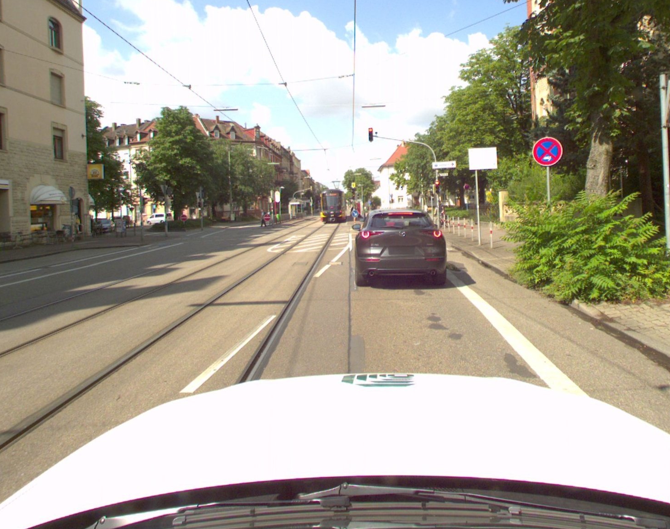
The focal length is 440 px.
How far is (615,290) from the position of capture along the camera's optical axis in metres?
6.52

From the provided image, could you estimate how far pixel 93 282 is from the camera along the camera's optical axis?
11.5 m

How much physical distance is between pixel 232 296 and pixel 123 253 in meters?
15.8

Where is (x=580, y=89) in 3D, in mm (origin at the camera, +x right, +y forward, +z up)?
(4544, 7474, 3157)

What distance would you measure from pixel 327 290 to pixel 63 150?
28.2 m

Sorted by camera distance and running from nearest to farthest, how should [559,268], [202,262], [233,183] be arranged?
[559,268], [202,262], [233,183]

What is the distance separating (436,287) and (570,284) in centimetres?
243

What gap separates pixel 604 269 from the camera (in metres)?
6.47

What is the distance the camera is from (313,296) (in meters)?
7.87

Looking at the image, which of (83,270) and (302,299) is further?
(83,270)

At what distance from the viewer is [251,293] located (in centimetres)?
840

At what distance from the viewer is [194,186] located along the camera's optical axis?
50327 mm

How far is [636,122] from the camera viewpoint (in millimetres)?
10489

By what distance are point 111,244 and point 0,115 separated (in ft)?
28.3

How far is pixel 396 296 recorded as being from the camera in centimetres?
787

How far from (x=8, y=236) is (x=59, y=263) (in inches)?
330

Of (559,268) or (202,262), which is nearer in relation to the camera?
(559,268)

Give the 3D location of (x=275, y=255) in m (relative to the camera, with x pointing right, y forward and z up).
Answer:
(-1.95, 15.37, 0.37)

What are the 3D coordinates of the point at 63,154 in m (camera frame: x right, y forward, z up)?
(-17.27, 29.44, 7.13)

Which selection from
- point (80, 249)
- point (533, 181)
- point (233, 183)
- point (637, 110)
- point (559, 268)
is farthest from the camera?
point (233, 183)

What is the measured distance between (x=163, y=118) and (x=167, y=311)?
4571 cm

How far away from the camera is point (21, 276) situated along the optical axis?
14832mm

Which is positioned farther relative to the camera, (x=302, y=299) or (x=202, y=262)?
(x=202, y=262)
